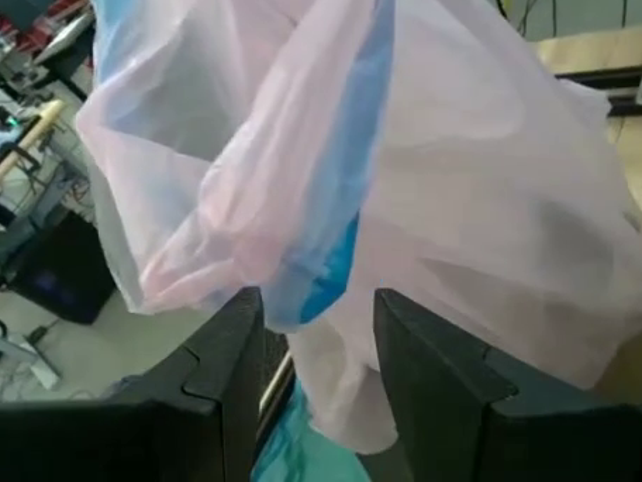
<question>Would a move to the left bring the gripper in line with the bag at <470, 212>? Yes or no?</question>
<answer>No.</answer>
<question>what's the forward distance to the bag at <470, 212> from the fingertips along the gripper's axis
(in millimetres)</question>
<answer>92mm.</answer>
